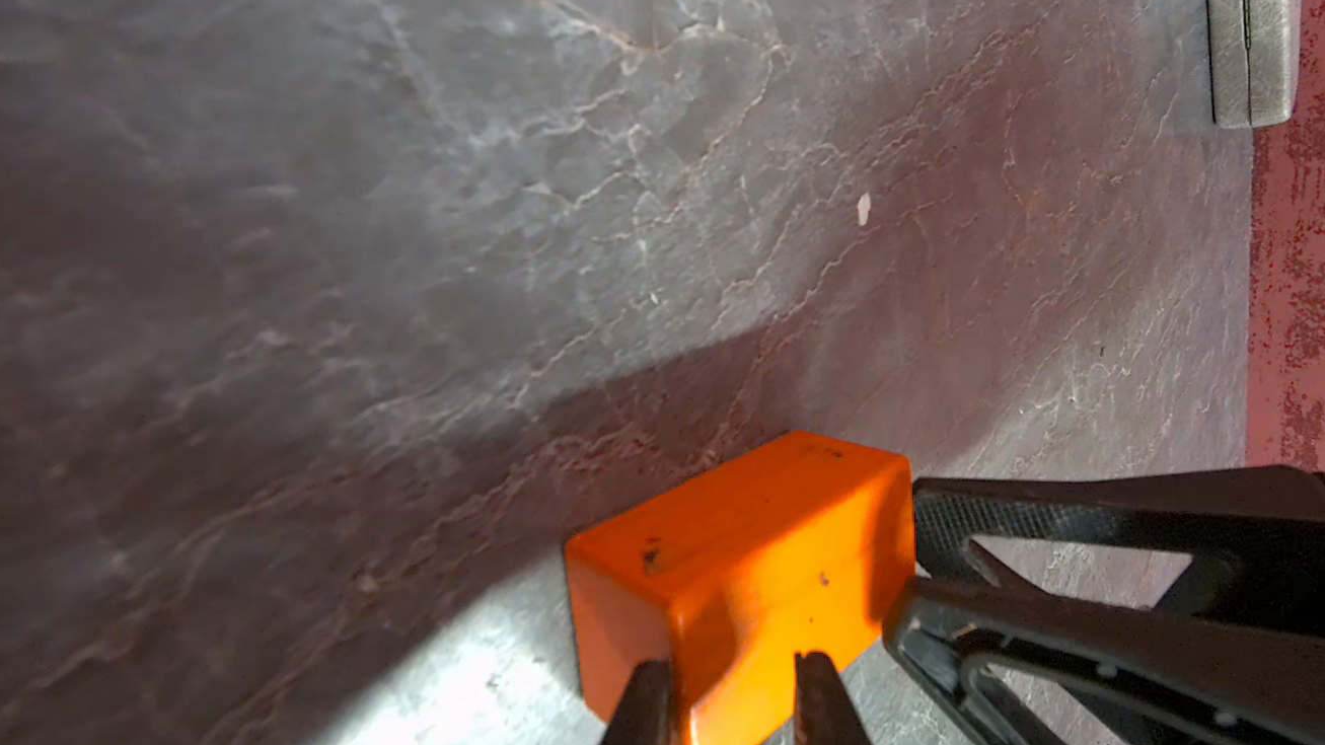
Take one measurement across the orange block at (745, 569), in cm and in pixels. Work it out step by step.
True size ≈ 6.6 cm
Endpoints: (591, 707), (880, 451)
Size in pixels = sqrt((880 - 591)^2 + (707 - 451)^2) = 386 px
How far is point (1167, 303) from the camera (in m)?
0.353
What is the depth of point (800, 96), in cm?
14.9
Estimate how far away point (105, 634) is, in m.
0.075
